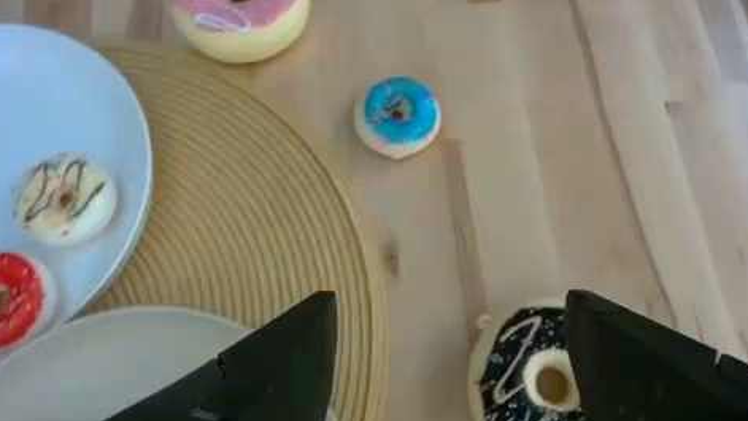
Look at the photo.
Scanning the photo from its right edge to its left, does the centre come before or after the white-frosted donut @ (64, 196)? before
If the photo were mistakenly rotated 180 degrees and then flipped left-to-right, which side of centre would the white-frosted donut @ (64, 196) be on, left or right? left
